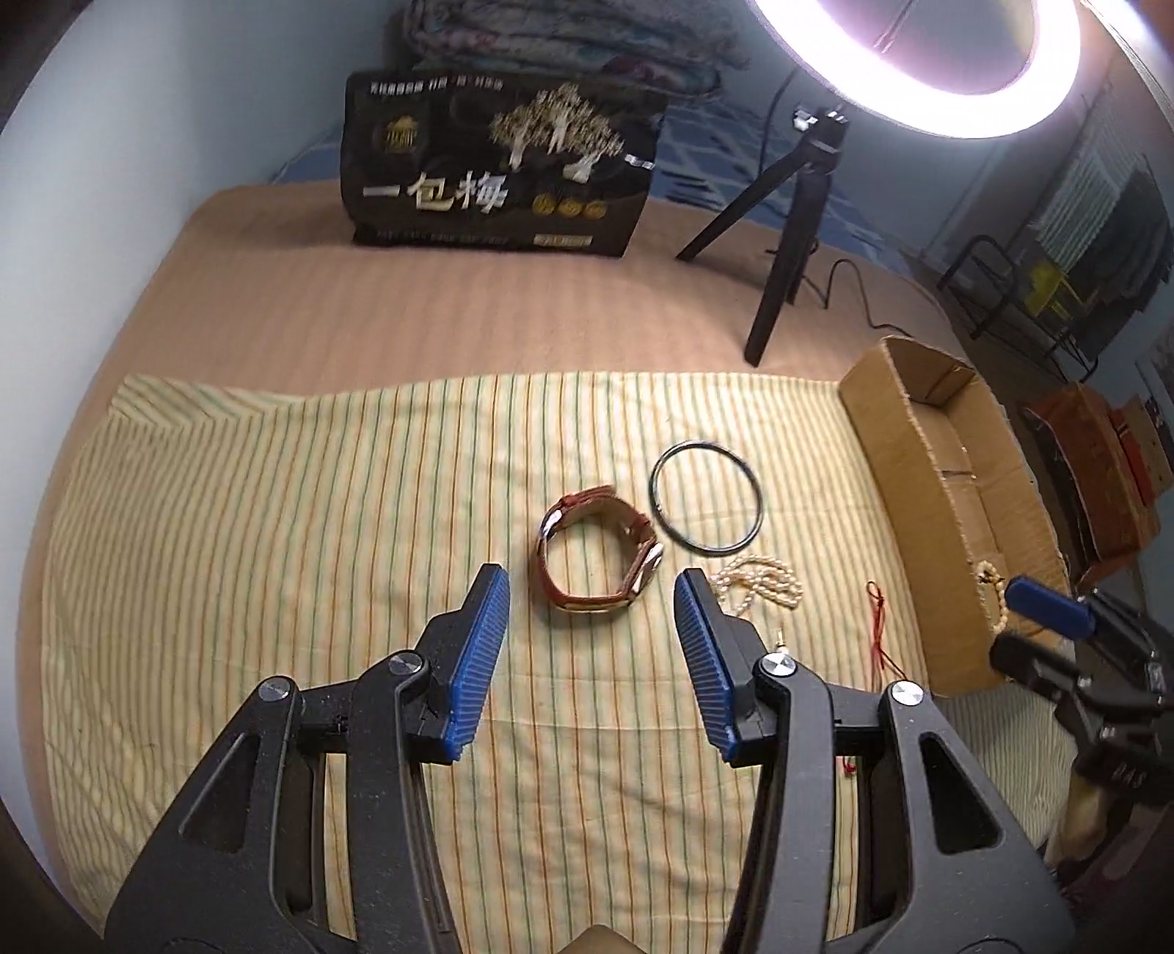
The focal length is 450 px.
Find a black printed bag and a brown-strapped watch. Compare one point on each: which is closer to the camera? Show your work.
Black printed bag: pixel (499, 169), depth ≈ 27.5 cm
Brown-strapped watch: pixel (558, 588), depth ≈ 20.4 cm
Depths: 20.4 < 27.5
Closer to the camera: brown-strapped watch
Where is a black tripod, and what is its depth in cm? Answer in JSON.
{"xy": [778, 293], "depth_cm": 29.6}
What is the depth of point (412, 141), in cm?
24.3
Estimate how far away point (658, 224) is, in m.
0.403
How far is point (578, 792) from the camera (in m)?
0.156
